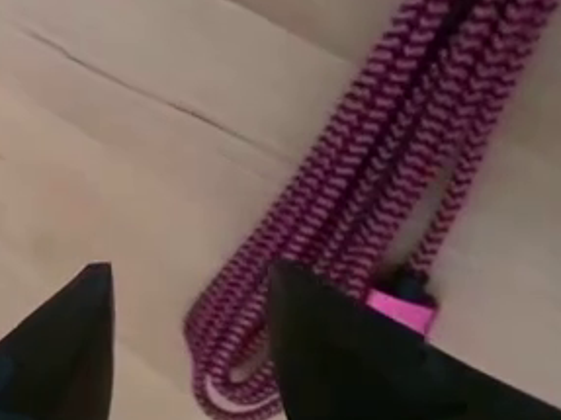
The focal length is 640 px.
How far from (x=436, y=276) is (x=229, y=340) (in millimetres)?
49

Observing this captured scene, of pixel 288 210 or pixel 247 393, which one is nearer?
pixel 288 210

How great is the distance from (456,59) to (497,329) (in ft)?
0.184

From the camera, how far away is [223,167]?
5.60 inches

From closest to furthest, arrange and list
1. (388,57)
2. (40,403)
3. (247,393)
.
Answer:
(40,403) → (388,57) → (247,393)

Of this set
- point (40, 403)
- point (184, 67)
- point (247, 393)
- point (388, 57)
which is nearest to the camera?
point (40, 403)

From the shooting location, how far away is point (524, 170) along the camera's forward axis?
0.124 metres

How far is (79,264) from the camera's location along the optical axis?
167mm

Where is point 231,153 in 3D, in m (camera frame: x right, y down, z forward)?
(-0.011, -0.012, 0.140)

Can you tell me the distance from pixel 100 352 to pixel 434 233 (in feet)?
0.231

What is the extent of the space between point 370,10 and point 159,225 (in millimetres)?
69

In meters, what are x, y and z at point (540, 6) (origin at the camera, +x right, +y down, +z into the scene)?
(0.038, -0.031, 0.104)

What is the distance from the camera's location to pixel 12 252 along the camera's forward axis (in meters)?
0.174

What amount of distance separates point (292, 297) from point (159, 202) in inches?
2.54

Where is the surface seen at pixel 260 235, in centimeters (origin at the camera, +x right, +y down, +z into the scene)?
(-0.5, 0.5, 14.2)

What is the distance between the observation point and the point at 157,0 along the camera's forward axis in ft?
0.433

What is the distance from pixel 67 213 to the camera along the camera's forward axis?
16.2 cm

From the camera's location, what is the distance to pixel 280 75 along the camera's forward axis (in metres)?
0.130

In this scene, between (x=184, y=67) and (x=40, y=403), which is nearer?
(x=40, y=403)

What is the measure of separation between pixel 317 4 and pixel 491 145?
1.59 inches

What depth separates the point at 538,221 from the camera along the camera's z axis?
0.416ft

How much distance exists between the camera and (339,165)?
0.127 metres
